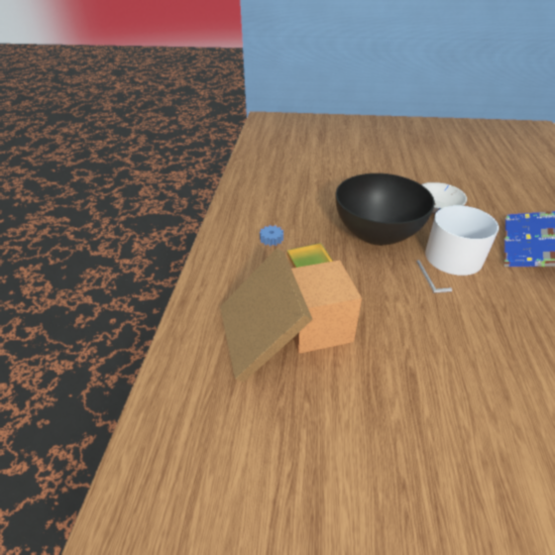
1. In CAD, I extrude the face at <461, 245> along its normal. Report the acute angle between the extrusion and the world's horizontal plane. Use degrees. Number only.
0
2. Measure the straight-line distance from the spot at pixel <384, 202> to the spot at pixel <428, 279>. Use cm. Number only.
21.5
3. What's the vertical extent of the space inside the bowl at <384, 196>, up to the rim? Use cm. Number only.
8.3
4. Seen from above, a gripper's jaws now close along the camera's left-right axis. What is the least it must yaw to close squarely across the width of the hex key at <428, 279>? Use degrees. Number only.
6
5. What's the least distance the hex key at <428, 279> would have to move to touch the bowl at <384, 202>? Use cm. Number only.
4.3
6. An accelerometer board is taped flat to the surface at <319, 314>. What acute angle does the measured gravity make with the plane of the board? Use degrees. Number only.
0
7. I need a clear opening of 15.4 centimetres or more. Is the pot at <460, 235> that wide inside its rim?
Nope
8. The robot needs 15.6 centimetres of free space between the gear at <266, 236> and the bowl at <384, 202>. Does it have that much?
Nope
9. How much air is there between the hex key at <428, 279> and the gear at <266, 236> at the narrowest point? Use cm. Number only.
25.1
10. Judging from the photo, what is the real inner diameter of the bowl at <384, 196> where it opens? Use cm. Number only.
17.4
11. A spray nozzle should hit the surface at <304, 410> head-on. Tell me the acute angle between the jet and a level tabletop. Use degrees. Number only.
90
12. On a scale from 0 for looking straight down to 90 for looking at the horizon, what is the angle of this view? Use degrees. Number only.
48
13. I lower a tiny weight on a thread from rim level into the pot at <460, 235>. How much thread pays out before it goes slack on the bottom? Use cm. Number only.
7.6
